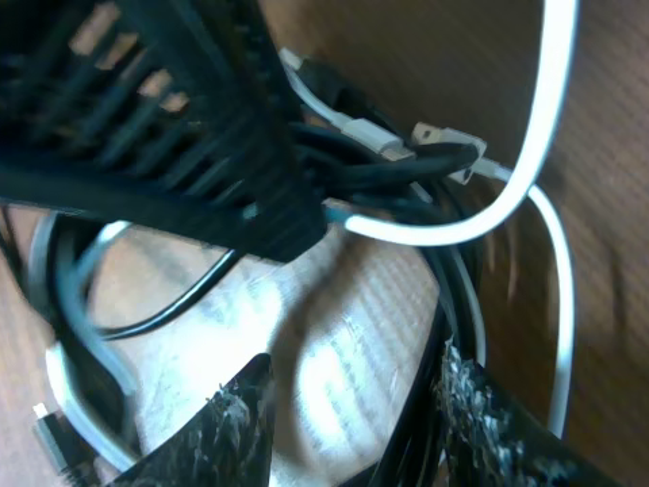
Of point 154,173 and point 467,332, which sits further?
point 467,332

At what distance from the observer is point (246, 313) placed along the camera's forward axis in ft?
0.53

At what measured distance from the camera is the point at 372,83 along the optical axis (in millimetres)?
158

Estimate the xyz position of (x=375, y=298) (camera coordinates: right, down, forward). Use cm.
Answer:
(1.7, 1.8, 14.4)

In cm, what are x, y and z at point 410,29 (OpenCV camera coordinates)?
(3.1, -7.8, 15.6)

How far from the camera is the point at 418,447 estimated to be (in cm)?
11.1

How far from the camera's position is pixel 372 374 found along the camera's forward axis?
140mm

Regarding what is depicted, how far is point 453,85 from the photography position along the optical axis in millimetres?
147

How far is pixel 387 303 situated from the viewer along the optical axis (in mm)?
142

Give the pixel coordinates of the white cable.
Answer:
(550, 118)

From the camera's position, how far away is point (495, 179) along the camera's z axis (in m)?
0.14

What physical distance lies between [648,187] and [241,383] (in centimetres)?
12.3

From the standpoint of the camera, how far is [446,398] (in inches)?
3.29

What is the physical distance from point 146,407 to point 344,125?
127 mm

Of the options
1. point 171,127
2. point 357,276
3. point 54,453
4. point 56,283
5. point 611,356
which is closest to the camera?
point 171,127

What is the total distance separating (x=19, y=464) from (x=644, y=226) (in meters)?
0.25

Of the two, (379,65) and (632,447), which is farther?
(379,65)

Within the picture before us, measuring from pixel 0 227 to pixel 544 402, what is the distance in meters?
0.24
